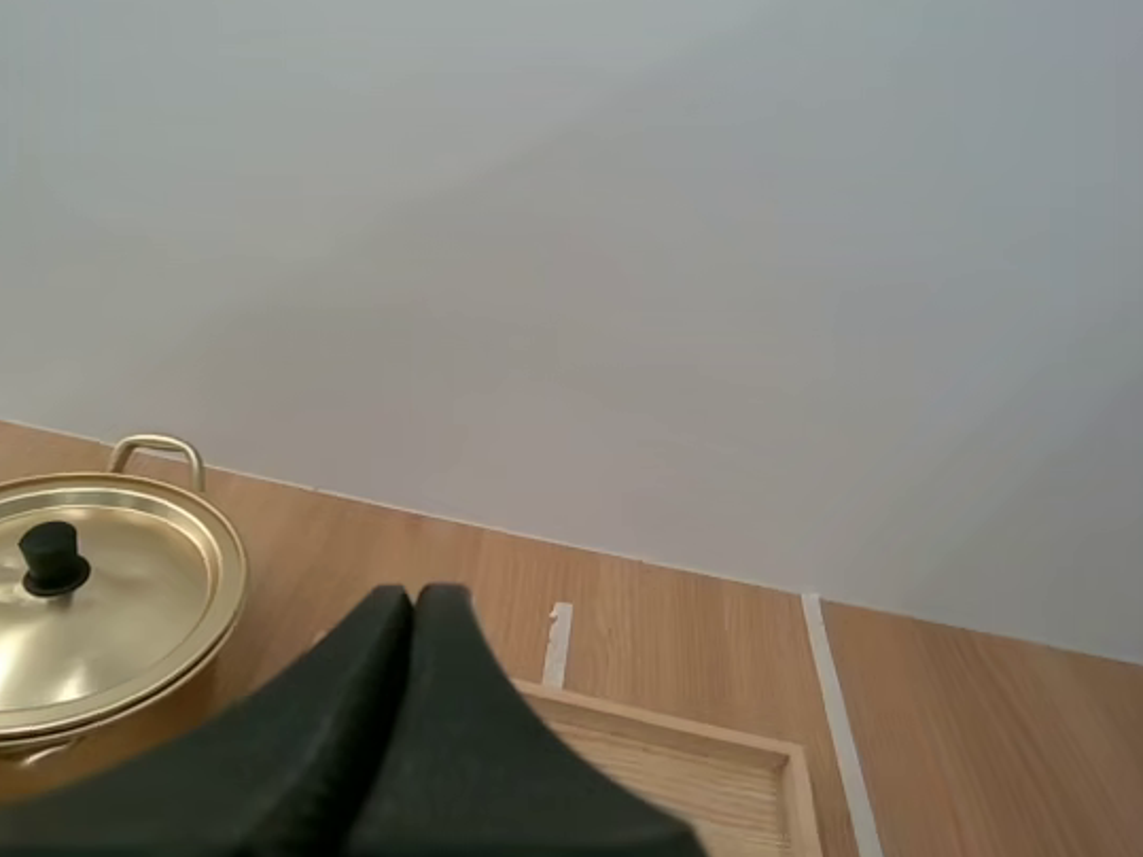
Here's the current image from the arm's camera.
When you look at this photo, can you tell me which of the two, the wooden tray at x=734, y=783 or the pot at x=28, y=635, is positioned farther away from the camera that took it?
the wooden tray

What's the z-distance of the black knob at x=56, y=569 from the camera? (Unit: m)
roughly 0.360 meters

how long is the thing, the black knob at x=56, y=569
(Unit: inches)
roughly 1.3 inches

